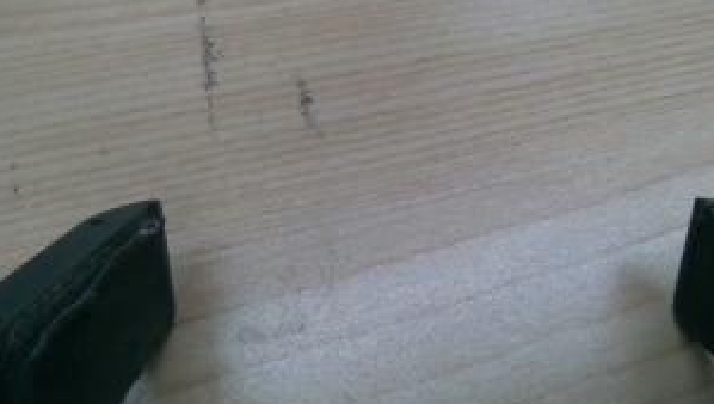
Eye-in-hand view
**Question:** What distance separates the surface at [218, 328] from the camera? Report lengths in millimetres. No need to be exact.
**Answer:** 98 millimeters

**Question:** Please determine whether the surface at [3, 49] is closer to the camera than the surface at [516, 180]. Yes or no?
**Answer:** no

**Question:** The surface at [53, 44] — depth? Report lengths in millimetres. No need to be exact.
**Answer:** 129 millimeters

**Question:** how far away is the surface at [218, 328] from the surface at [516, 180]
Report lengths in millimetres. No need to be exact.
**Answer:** 67 millimeters

